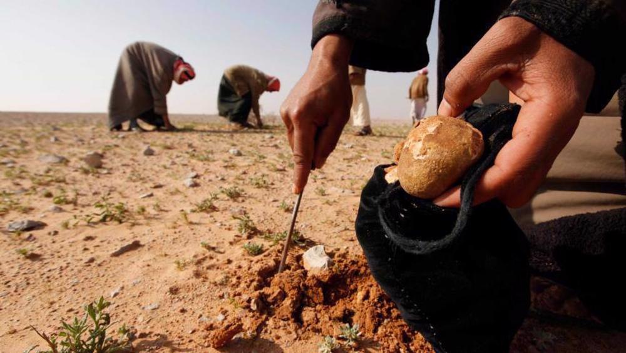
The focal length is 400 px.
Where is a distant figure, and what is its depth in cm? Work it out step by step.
Location: (145, 86)
Opposite edges: (119, 130), (164, 48)
Apparent size = sqrt((164 - 119)^2 + (130 - 48)^2) = 94 px
Real size: about 108.0 cm
Distance from the camera = focal length * real size / apparent size = 400 * 108.0 / 94 = 459.6 cm
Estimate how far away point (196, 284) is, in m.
1.393
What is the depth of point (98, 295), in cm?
138.1
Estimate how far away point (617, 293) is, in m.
1.249
